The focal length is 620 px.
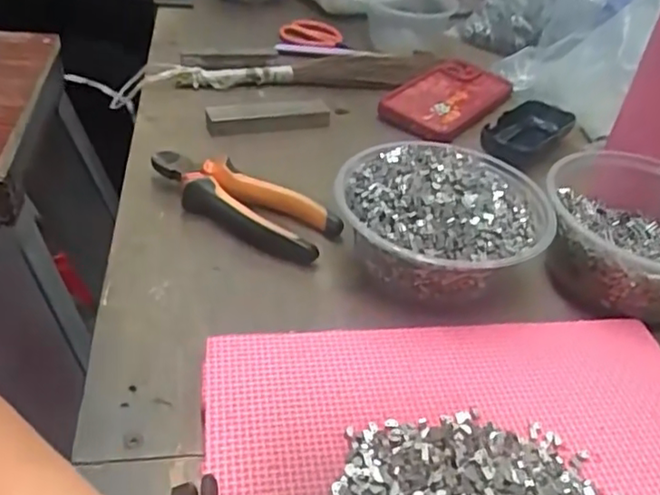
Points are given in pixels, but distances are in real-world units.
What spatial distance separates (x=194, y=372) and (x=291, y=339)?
5.5 cm

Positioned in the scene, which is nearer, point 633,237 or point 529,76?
point 633,237

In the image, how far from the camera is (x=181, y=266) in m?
0.398

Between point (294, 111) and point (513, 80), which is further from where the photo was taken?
point (513, 80)

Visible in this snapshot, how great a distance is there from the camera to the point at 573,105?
0.591 meters

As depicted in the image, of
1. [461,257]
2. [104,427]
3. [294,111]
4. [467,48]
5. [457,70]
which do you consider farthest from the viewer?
[467,48]

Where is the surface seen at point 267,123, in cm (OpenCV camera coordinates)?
(-5.5, -10.9, 54.3)

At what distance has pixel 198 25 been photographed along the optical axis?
78.3 cm

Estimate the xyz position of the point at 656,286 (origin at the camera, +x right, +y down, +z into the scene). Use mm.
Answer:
(193, 23, 364)

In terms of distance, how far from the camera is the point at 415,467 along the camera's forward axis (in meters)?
0.271

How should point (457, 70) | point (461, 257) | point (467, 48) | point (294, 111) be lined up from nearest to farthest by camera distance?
point (461, 257), point (294, 111), point (457, 70), point (467, 48)

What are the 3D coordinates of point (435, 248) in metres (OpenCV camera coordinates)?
(0.059, 0.001, 0.347)

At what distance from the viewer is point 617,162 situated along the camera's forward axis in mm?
442

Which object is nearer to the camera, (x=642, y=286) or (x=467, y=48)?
(x=642, y=286)

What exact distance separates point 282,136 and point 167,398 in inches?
11.52

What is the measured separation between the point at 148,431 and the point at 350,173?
19.6cm

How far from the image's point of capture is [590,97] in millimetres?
570

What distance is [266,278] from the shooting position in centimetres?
39.8

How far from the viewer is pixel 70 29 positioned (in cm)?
94.8

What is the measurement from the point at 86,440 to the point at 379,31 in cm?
58.2

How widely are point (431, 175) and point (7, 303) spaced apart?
45.8 centimetres

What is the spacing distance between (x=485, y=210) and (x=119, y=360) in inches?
8.84

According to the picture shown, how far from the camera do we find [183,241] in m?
0.419
